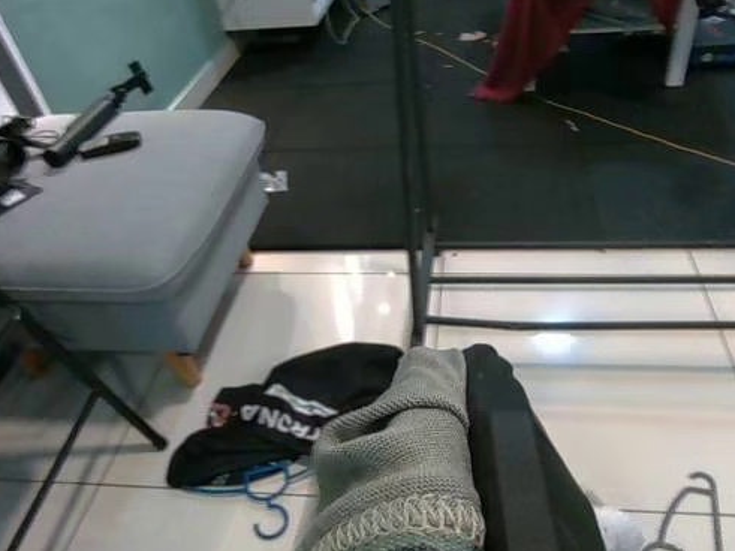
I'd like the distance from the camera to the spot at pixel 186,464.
About 98.4 centimetres from the camera.
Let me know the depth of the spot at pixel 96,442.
I'd say 106.2 centimetres.
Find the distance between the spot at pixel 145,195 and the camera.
The camera is 100.6 centimetres from the spot at pixel 145,195.
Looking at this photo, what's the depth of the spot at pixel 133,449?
About 104.1 centimetres.
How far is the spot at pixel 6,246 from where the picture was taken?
The depth is 94.0 centimetres.
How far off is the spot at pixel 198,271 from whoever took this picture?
Around 99.9 centimetres.
